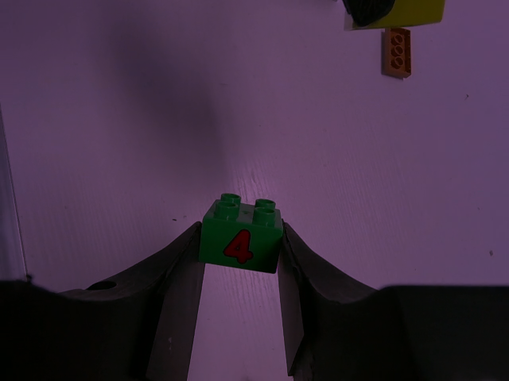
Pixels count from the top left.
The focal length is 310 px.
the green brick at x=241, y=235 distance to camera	0.12 metres
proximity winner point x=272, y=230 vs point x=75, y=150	point x=272, y=230
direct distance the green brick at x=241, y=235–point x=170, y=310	0.04 metres
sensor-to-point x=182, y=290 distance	0.10 metres
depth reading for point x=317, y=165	0.34 metres
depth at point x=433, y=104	0.40 metres
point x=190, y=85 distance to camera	0.32 metres
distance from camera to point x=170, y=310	0.09 metres
